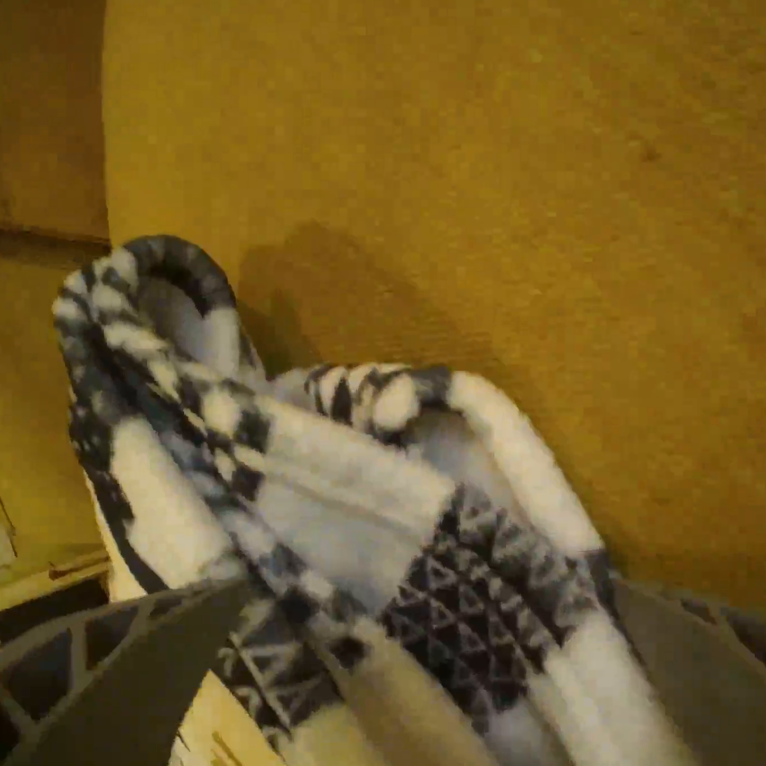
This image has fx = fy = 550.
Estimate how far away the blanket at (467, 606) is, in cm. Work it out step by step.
Physical span ≈ 8.8 cm
Edge pixels: (284, 762), (582, 509)
Span in pixels = √((582 − 284)² + (762 − 509)²) = 391 px
Depth = focal length × physical span / span in pixels = 550 × 8.8 / 391 = 12.4 cm
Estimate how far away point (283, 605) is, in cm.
12.6
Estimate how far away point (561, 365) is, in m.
0.125
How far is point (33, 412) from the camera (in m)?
0.602
